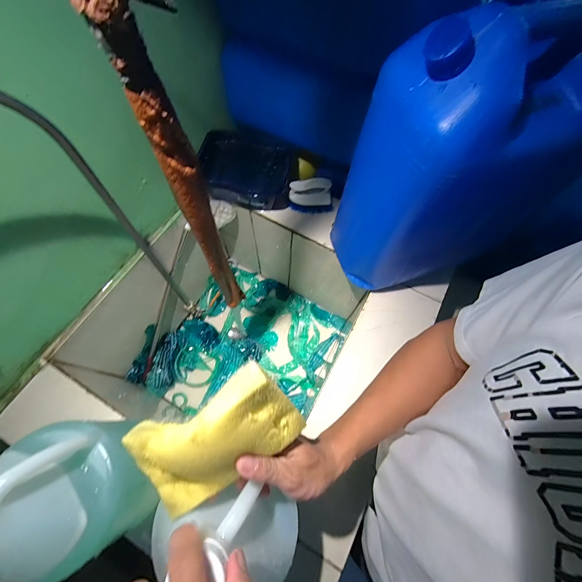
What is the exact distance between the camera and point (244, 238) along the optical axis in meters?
1.006

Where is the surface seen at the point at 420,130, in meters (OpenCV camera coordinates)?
(0.133, -0.165, 0.294)

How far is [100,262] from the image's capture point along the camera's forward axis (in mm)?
563

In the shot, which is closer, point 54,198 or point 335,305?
point 54,198

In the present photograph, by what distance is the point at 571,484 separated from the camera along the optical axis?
0.159 meters

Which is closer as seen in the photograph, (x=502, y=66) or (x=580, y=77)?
(x=502, y=66)

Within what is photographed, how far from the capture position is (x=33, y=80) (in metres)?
0.406

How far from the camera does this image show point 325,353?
2.986ft

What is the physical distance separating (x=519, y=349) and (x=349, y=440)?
0.606 feet

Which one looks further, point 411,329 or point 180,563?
point 411,329

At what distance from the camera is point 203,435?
0.693ft

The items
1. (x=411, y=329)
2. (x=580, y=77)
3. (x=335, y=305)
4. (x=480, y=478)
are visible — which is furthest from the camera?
(x=335, y=305)

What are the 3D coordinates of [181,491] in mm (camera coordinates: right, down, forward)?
(-95, 173, 248)

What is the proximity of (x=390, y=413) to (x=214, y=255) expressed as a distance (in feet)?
1.031

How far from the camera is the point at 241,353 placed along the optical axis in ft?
2.951

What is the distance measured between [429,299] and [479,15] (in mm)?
463

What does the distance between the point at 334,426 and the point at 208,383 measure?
2.068ft

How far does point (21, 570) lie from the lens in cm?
24.5

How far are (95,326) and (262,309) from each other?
1.553 ft

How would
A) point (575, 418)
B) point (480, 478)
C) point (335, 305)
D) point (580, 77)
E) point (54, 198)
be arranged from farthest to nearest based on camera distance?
1. point (335, 305)
2. point (54, 198)
3. point (580, 77)
4. point (480, 478)
5. point (575, 418)

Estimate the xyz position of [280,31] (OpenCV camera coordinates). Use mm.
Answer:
(-19, -449, 495)

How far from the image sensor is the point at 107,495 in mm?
307

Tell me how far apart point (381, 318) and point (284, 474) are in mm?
396
